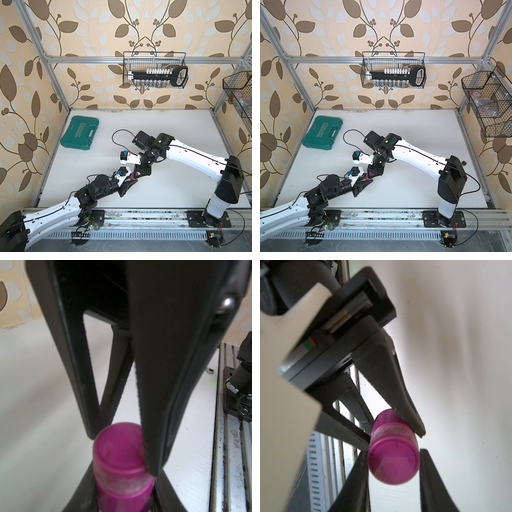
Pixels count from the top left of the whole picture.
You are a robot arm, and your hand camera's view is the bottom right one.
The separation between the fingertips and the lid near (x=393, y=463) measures 0.3 centimeters.
